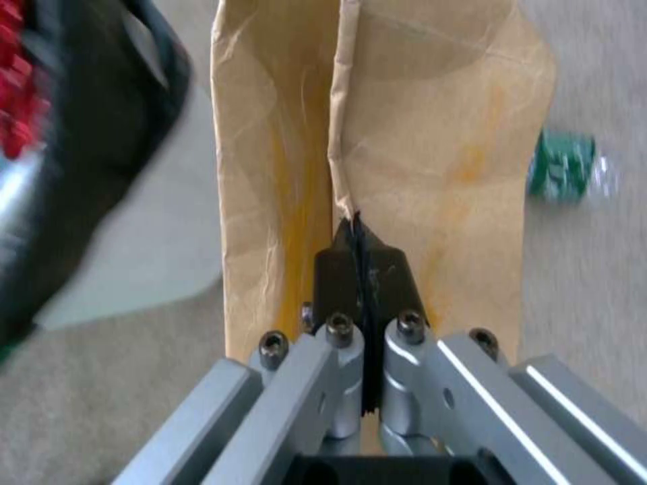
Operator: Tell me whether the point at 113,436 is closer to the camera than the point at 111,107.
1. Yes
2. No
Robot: 2
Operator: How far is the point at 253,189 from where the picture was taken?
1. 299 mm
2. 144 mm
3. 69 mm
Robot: 2
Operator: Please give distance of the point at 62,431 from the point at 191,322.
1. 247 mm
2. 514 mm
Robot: 1
